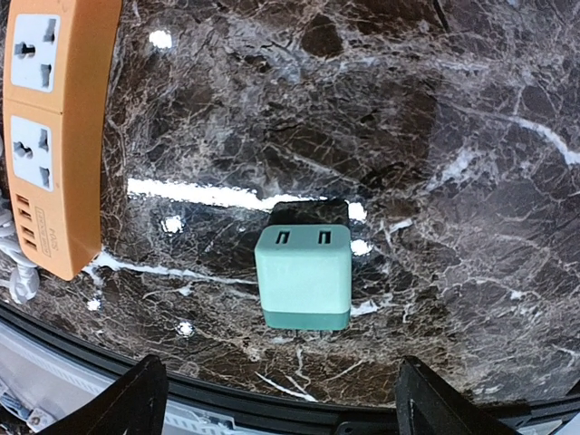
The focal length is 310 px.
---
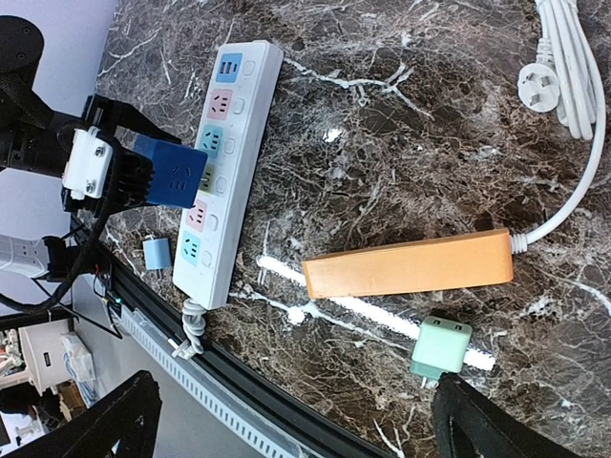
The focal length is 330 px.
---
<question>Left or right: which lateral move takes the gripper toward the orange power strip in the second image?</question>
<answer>Right.</answer>
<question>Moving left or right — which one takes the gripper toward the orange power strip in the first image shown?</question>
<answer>Left.</answer>
